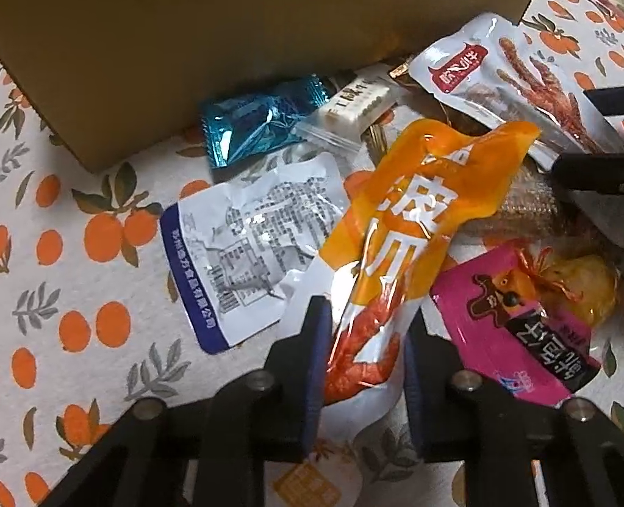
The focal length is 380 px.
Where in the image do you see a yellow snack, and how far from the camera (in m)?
(585,284), 0.122 m

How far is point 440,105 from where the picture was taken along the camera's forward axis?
0.192 meters

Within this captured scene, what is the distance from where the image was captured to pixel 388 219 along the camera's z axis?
13.7 centimetres

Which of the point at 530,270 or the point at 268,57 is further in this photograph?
the point at 268,57

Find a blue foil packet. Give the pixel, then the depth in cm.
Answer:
(256, 118), 17.5 cm

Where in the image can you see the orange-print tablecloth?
[6,236]

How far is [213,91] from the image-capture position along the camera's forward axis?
171 millimetres

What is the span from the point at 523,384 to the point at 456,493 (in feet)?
0.189

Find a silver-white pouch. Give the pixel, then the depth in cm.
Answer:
[256, 247], 15.1 cm

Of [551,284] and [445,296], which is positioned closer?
[551,284]

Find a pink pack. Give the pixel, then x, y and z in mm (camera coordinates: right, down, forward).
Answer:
(517,327), at (83, 33, 136)

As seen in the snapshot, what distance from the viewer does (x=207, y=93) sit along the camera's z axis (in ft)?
0.561

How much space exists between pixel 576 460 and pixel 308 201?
13.4 centimetres

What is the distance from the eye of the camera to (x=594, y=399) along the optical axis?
0.139 meters

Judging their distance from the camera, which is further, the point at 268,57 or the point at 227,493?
the point at 268,57

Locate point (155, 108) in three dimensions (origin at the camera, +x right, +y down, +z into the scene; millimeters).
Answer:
(-79, -68, 162)

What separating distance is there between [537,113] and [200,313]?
18.6 centimetres

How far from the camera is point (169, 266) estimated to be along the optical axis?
0.158m

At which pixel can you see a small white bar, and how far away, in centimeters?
(358, 101), 17.6 centimeters

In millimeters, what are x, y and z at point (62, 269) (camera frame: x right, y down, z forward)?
(-132, 12, 165)

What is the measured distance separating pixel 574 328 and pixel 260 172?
15.9 cm

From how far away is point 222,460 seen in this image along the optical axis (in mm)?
59

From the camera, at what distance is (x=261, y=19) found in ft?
0.462
